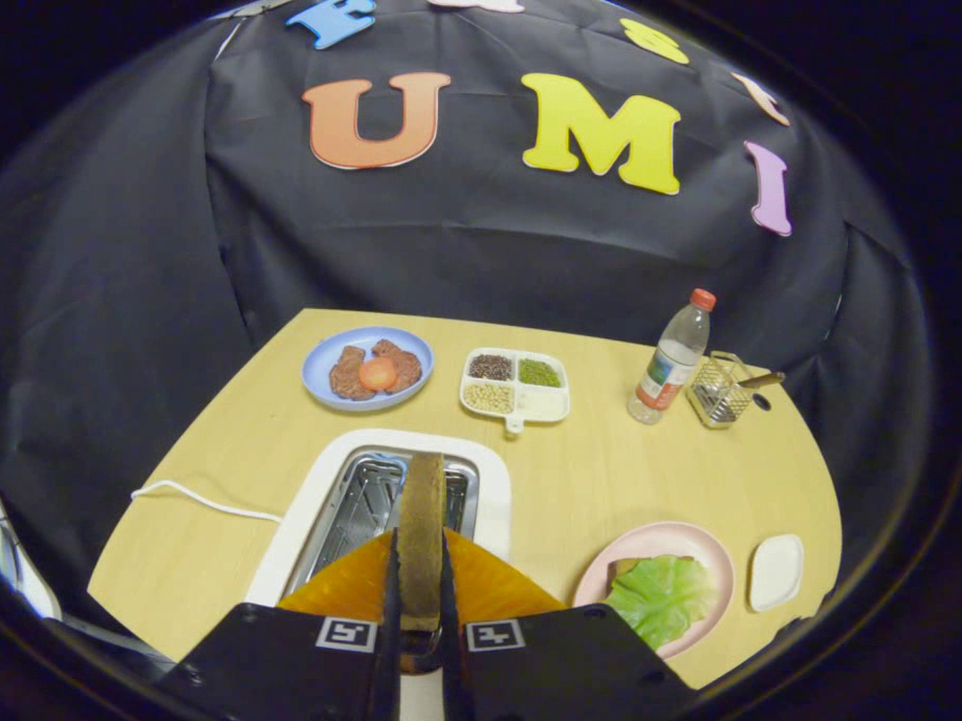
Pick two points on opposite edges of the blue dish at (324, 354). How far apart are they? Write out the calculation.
True span ≈ 20.1 cm
Edges: (301, 377), (433, 360)
Apparent span = √((433 − 301)² + (377 − 360)²) = 133 px
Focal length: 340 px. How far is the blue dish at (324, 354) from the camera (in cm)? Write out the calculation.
Depth = focal length × true span ÷ apparent span = 340 × 20.1 ÷ 133 = 51.4 cm
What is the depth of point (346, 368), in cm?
49.7
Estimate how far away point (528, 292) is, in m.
0.709
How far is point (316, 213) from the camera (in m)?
0.614
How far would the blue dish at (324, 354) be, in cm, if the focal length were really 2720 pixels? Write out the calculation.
Depth = focal length × true span ÷ apparent span = 2720 × 20.1 ÷ 133 = 411.1 cm
